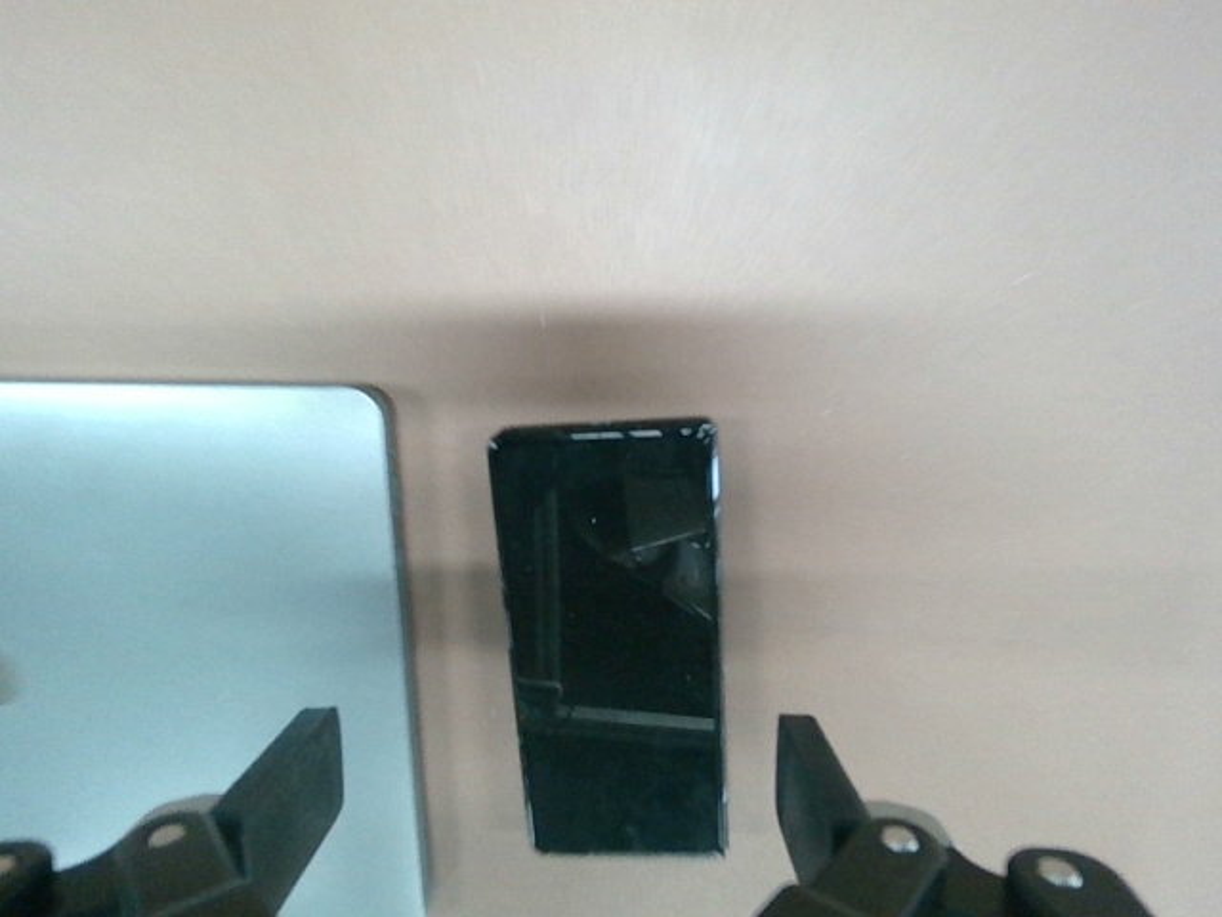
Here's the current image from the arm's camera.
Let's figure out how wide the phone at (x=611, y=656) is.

About 7cm.

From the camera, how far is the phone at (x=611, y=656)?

About 24cm.

